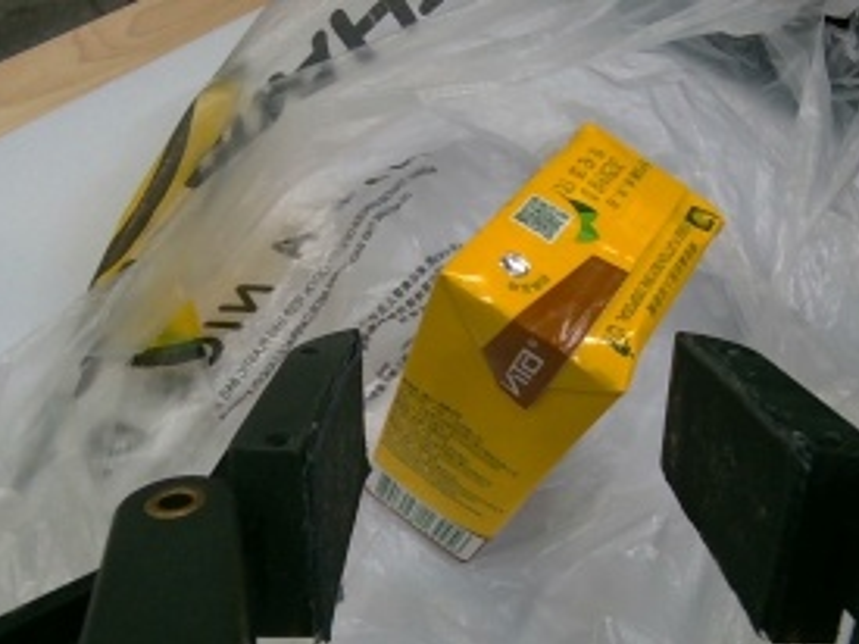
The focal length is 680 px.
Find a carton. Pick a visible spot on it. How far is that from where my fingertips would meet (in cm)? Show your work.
Where the fingertips would meet: pixel (511, 414), depth ≈ 11.2 cm
Carton: pixel (538, 336), depth ≈ 12.0 cm
Forward = object depth - fingertip depth = 12.0 - 11.2 = 0.8 cm
Right of the fingertips ≈ 0.6 cm
Down from the fingertips ≈ -1.3 cm
Straight-line distance = √(forward² + right² + down²) = √(0.8² + 0.6² + (-1.3)²) = 1.6 cm
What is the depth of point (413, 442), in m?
0.169
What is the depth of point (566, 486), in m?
0.225
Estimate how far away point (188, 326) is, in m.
0.213
